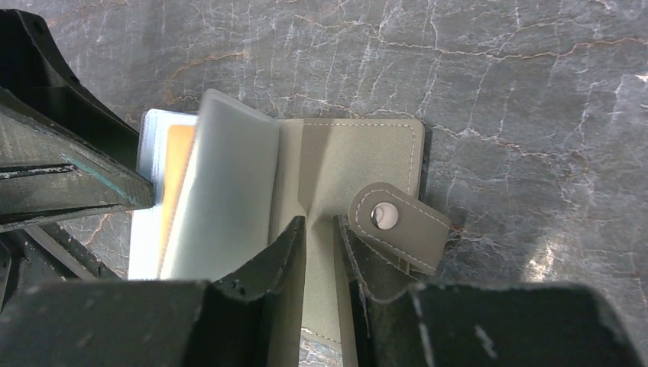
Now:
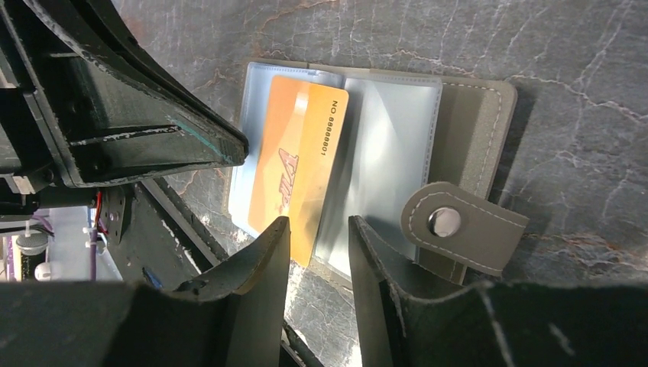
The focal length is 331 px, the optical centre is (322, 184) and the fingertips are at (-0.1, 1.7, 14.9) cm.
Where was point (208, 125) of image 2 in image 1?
[111, 163]
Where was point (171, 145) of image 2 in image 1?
[65, 187]
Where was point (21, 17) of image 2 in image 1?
out of view
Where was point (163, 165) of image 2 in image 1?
[55, 210]
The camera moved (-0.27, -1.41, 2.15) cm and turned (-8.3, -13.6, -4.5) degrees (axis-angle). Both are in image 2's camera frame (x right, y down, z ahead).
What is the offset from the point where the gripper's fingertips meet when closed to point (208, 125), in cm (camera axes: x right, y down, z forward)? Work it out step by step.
Same point in image 1: (111, 163)
Lens distortion: small
Corrected for the turn = (111, 163) rotated by (8.3, 13.6, 4.5) degrees = (209, 107)
Shift in y = 107 - 125 = -18 px
Pixels from centre = 107 - 184 = -77 px
Depth = (focal length * move down - pixels from centre * move ahead) / shift = (331 * (-1.41) - (-77) * 2.15) / (-18) = (-466.71 - (-165.55)) / (-18) = -301.16 / (-18) = 16.7 cm
Right of the camera = (x - centre x) * depth / focal length = (208 - 322) * 16.7 / 331 = -5.8 cm
Down from the camera = (y - centre y) * depth / focal length = (125 - 184) * 16.7 / 331 = -3.0 cm
Offset = (right, down, depth) - fingertips = (-5.8, -3.0, 16.7) - (-0.1, 1.7, 14.9) = (-5.7, -4.7, 1.8) cm
Between the fingers? no
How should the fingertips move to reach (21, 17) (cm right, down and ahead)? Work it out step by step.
Same point in image 1: out of view, so can't triangulate
Depth ~ 13.1 cm
Right of the camera = (x - centre x) * depth / focal length = (21 - 322) * 13.1 / 331 = -11.9 cm
Down from the camera = (y - centre y) * depth / focal length = (17 - 184) * 13.1 / 331 = -6.6 cm
Offset = (right, down, depth) - fingertips = (-11.9, -6.6, 13.1) - (-0.1, 1.7, 14.9) = (-11.8, -8.3, -1.8) cm
Between the fingers? no
